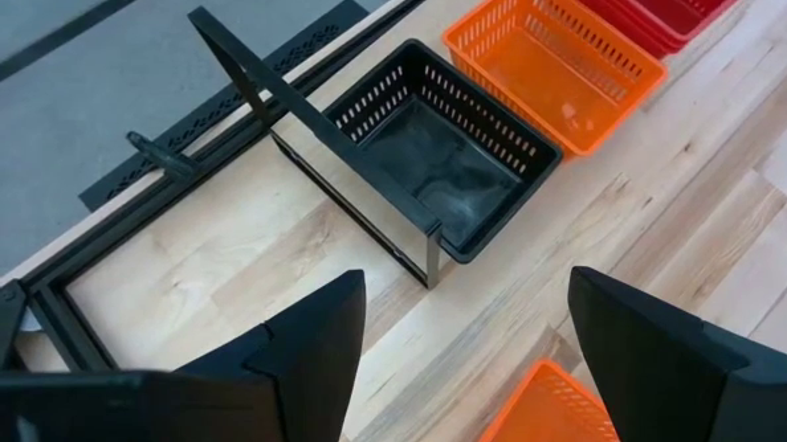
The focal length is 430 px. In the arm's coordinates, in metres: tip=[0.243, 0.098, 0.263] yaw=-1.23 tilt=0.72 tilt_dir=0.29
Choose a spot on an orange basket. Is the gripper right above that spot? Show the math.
Orange basket: pixel (534, 45)
Where the gripper would land: (428, 352)
Offset right in the picture ≈ 0.104 m
Offset up in the picture ≈ 0.285 m
Picture right, in the arm's axes = (cos(yaw), sin(yaw)) = (cos(-1.23), sin(-1.23)) = (0.334, -0.942)
Picture up, in the arm's axes = (-sin(yaw), cos(yaw)) = (0.942, 0.334)
Move = offset right × picture right + offset up × picture up = 0.104 × (0.334, -0.942) + 0.285 × (0.942, 0.334) = (0.303, -0.003) m
New position = tip + move = (0.243, 0.098) + (0.303, -0.003) = (0.546, 0.095) m
Distance to move = √(0.303² + (-0.003)²) = 0.303 m
Lined up (within 0.02 m)? 0.303 ≥ 0.02, so no
